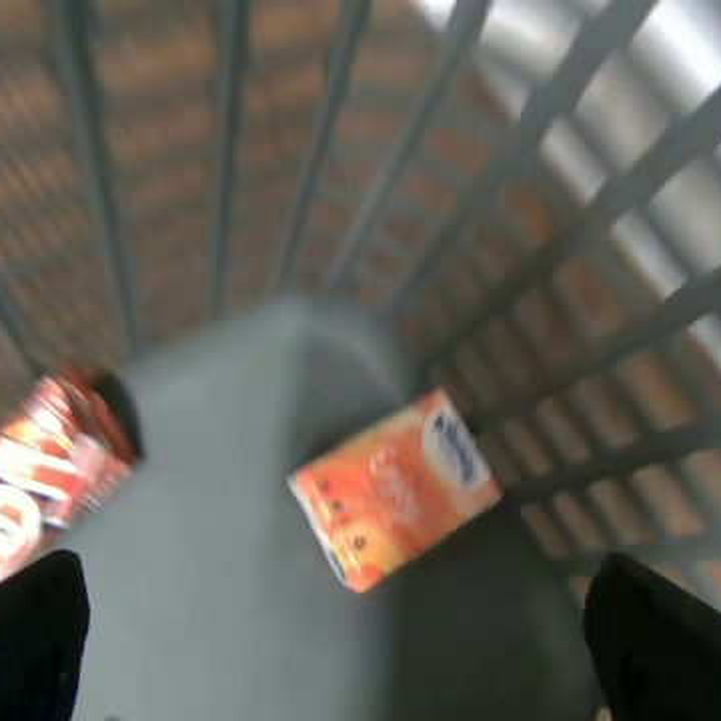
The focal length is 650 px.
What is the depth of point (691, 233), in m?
0.162
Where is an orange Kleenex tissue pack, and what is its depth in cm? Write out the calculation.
Pixel: (397, 489)
Edges: (319, 538), (474, 443)
Size in pixels = √((474 - 319)² + (538 - 443)²) = 182 px
Actual size ≈ 7.4 cm
Distance from the camera = focal length × actual size / size in pixels = 650 × 7.4 / 182 = 26.4 cm
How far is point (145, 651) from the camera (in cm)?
24.1
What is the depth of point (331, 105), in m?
0.180
